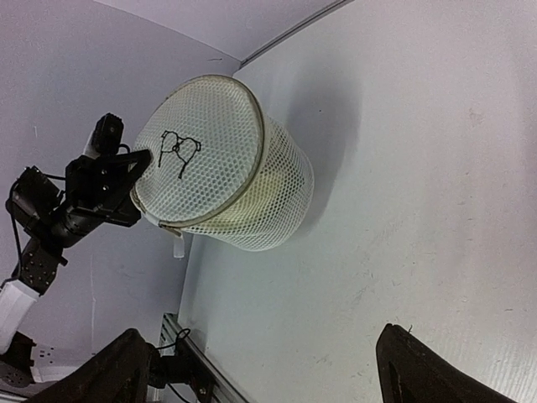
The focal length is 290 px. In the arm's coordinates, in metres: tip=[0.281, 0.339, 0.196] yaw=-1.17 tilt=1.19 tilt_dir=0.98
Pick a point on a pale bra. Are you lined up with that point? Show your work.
Pale bra: pixel (252, 195)
Going straight down, the gripper lands at: (453, 315)
Gap right in the picture: about -0.113 m
Gap up in the picture: about 0.127 m
Picture right, in the arm's axes = (cos(yaw), sin(yaw)) = (cos(-1.17), sin(-1.17)) = (0.390, -0.921)
Picture up, in the arm's axes = (-sin(yaw), cos(yaw)) = (0.921, 0.390)
Move = gap right * picture right + gap up * picture up = -0.113 * (0.390, -0.921) + 0.127 * (0.921, 0.390) = (0.073, 0.154) m
Goal = tip + move = (0.281, 0.339) + (0.073, 0.154) = (0.354, 0.493) m
Distance to move = sqrt(0.073^2 + 0.154^2) = 0.170 m
Lined up (within 0.02 m)? 0.170 >= 0.02, so no
